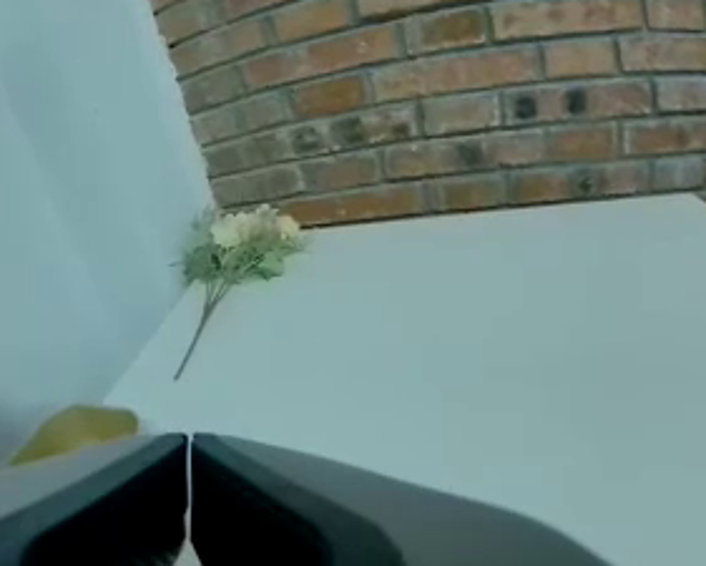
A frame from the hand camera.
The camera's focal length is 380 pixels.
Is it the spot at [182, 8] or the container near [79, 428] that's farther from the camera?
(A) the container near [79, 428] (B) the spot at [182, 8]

B

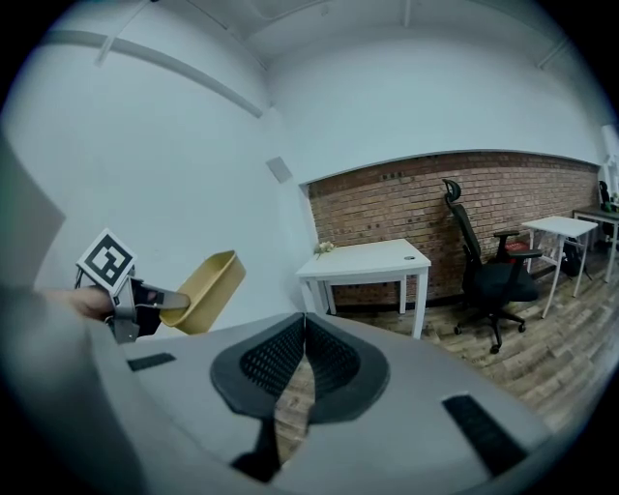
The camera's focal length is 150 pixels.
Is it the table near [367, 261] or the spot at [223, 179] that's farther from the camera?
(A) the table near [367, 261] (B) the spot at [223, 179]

A

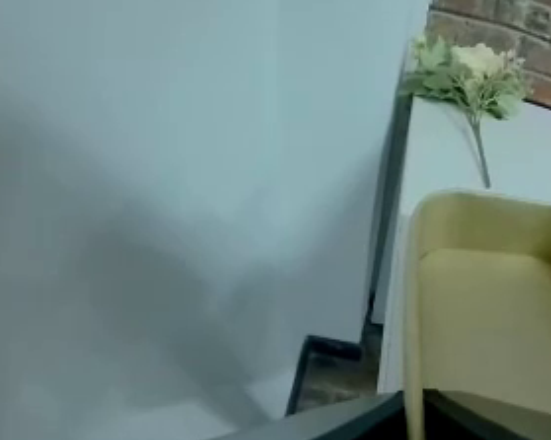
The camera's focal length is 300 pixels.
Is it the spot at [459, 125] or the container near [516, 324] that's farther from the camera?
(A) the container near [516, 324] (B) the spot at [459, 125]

B

